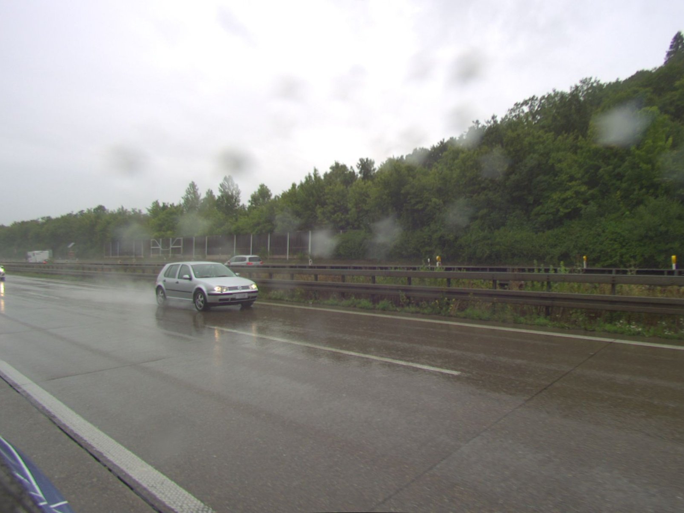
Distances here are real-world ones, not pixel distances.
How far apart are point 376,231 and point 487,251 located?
522 inches

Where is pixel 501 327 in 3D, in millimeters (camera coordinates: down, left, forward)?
(1613, -3707, 9755)

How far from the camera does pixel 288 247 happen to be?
5503 cm

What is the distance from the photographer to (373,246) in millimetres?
44869

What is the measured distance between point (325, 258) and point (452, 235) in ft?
54.5

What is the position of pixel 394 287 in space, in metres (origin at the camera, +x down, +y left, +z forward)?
(0.94, -1.62, 12.97)

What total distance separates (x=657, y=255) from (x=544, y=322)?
78.2 feet

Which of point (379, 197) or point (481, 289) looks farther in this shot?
point (379, 197)

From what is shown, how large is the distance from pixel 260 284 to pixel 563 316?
13614 millimetres

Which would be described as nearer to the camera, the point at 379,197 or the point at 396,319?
the point at 396,319

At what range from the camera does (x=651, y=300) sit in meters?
8.81

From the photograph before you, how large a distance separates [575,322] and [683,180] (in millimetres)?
27536

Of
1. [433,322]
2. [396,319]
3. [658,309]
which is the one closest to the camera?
[658,309]

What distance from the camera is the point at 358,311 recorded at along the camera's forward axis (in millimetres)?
12926

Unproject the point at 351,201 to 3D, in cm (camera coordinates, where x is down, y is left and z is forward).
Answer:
(-637, -116, 5079)

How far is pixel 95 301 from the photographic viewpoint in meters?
18.3

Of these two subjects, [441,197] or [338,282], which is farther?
[441,197]

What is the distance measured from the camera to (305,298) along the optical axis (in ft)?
49.2

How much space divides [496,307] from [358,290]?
4.62 metres

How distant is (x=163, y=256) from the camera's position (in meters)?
79.0

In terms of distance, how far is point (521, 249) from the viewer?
1345 inches

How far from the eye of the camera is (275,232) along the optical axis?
2241 inches

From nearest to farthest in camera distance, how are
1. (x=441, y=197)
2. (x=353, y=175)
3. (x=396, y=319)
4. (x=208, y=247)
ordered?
(x=396, y=319) → (x=441, y=197) → (x=353, y=175) → (x=208, y=247)
